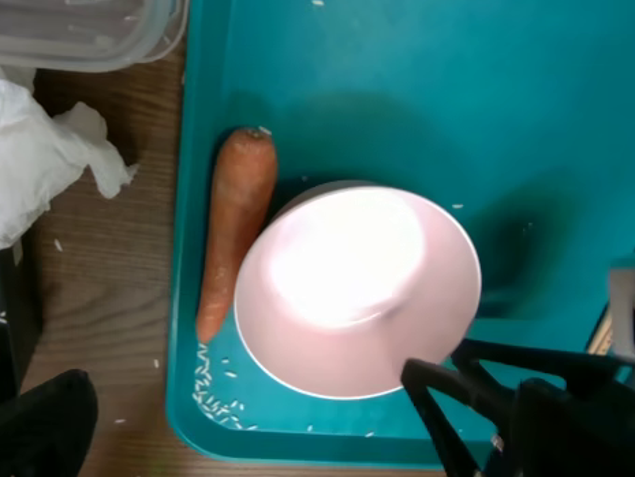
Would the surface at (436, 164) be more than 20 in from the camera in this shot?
no
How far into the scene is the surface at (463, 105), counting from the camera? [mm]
It's 227 mm away.
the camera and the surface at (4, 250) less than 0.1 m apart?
no
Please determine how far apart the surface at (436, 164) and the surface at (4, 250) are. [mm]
Around 217 mm.
